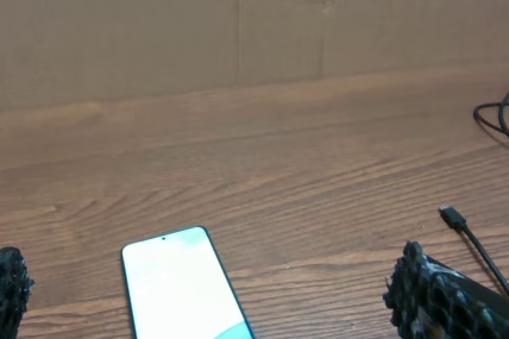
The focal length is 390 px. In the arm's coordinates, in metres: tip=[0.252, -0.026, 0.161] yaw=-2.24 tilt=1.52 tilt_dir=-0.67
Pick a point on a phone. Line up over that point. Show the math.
Phone: pixel (187, 314)
Spot straight below the gripper: below the image
Offset right in the image ≈ -0.023 m
Offset up in the image ≈ 0.108 m
Image right, in the arm's axes = (cos(yaw), sin(yaw)) = (cos(-2.24), sin(-2.24)) = (-0.620, -0.784)
Image up, in the arm's axes = (-sin(yaw), cos(yaw)) = (0.784, -0.620)
Move = offset right · image right + offset up · image up = -0.023 · (-0.620, -0.784) + 0.108 · (0.784, -0.620) = (0.099, -0.049) m
New position = tip + move = (0.252, -0.026) + (0.099, -0.049) = (0.351, -0.075) m
Length of the move = √(0.099² + (-0.049)²) = 0.110 m
Lined up before moving (within 0.02 m)? 0.110 ≥ 0.02, so no
